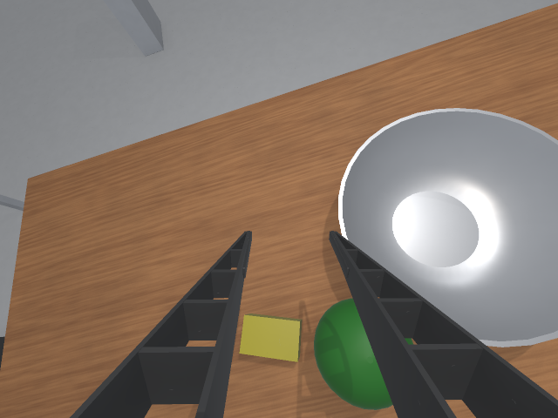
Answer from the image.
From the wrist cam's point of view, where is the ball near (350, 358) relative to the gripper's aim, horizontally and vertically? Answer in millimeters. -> right by 35 / down by 70
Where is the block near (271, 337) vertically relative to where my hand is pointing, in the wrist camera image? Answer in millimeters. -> down by 103
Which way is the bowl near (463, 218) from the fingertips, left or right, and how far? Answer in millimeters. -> right by 156
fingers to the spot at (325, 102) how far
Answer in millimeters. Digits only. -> 207
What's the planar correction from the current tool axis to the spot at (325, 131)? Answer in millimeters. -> right by 48 / up by 45
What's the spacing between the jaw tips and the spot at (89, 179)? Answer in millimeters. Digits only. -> 301
